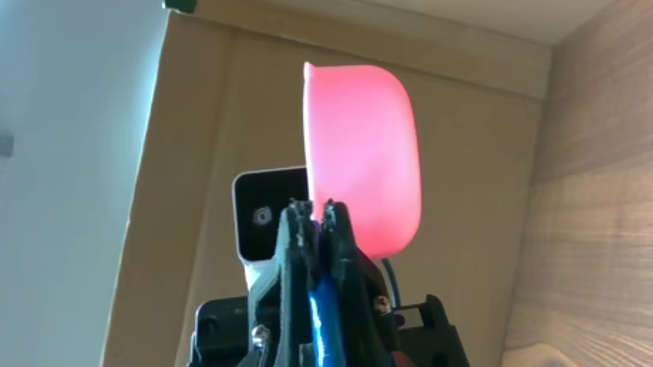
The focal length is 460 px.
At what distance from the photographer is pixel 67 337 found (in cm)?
216.8

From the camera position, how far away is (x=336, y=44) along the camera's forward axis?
0.88 m

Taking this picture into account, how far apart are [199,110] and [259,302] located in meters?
0.77

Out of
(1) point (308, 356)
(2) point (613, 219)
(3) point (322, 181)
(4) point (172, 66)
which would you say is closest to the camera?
(1) point (308, 356)

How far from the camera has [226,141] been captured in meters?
0.86

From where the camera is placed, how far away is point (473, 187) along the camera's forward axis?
0.87 meters

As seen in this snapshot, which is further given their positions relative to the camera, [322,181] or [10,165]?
[10,165]

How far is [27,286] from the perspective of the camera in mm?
2164

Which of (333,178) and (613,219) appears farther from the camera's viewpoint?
(613,219)

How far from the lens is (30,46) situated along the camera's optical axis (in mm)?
2186

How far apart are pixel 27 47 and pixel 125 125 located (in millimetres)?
582

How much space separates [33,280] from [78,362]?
44.4 cm

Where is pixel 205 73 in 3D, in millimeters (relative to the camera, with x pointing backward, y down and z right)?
(-869, -205, -226)

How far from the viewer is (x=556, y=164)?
0.80m

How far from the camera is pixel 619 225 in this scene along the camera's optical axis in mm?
611

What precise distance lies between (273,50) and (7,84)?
1.92m

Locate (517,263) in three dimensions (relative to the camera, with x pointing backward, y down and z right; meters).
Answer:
(-0.865, 0.153, 0.361)

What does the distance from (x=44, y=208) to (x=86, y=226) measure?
0.694ft

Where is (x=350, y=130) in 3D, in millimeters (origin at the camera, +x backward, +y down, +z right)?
(-134, -15, 7)

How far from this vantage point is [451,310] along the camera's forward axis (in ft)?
2.81

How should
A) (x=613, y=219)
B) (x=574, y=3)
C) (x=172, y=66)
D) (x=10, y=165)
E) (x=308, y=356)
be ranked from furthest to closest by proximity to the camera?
(x=10, y=165), (x=172, y=66), (x=574, y=3), (x=613, y=219), (x=308, y=356)

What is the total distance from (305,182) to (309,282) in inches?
4.20
